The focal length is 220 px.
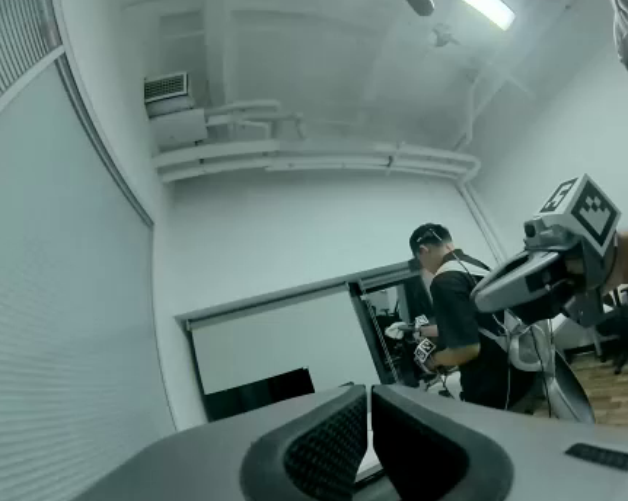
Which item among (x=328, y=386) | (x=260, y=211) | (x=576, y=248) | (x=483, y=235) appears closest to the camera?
(x=576, y=248)

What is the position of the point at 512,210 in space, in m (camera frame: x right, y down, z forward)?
(2.343, -0.578, 1.965)

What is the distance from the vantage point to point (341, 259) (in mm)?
1782

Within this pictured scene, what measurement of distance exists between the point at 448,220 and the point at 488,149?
4.005ft

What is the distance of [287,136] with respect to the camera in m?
2.063

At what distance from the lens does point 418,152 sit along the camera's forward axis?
204.4cm

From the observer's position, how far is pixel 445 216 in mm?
2239

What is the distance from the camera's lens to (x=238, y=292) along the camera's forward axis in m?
1.562

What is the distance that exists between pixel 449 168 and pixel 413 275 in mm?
1488

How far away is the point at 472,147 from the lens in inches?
94.23

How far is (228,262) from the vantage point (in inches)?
65.61

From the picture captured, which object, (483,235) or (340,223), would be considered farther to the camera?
(483,235)

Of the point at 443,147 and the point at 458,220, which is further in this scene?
the point at 443,147

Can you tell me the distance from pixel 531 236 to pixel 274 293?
1575 mm

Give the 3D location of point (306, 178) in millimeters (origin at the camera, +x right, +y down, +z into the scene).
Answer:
(-87, -716, 2196)

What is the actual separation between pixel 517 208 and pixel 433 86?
1.795m

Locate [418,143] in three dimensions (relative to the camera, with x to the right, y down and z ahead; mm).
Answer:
(1348, -1517, 2643)

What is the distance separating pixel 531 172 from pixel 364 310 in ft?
8.090

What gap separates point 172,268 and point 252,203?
0.832 metres

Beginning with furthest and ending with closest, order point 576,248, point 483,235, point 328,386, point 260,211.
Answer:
point 483,235
point 260,211
point 328,386
point 576,248

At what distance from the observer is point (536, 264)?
0.455ft

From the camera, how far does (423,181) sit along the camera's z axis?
2.492 m

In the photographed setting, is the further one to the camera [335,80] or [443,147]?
[443,147]
